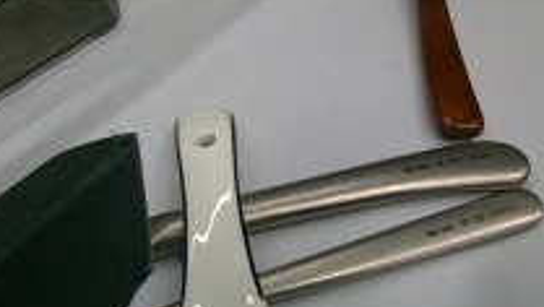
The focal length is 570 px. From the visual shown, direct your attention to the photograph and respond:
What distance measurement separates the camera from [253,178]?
173 mm

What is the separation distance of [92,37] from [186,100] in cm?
4.5

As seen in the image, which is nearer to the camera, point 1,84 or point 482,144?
point 482,144

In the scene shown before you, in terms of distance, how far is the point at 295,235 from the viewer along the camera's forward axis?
0.523 ft

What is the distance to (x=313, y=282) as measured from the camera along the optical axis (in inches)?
5.80

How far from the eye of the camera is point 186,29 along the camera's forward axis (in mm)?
215

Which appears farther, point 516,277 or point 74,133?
point 74,133

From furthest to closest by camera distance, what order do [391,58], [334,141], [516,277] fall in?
[391,58]
[334,141]
[516,277]

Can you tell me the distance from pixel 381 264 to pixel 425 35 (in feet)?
0.30

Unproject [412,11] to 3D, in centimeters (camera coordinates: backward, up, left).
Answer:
(-21.9, 5.7, -5.6)

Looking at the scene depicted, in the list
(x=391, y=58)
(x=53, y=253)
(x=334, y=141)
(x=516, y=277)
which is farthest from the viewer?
(x=391, y=58)

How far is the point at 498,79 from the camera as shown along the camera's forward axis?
0.20m

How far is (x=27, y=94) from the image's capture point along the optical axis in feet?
0.65

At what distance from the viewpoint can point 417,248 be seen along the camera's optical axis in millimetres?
151

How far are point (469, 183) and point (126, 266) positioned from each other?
0.11m

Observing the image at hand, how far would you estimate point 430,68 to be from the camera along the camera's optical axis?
189 millimetres

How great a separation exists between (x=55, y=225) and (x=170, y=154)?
11.2 cm

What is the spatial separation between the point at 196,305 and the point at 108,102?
8.5 cm

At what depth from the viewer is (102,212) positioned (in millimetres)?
77

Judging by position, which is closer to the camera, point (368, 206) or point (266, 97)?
point (368, 206)

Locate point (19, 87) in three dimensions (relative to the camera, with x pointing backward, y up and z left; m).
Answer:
(-0.199, 0.022, 0.081)

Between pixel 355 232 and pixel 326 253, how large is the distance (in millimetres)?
12

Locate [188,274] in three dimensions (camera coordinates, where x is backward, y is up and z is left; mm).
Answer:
(-141, -28, 19)
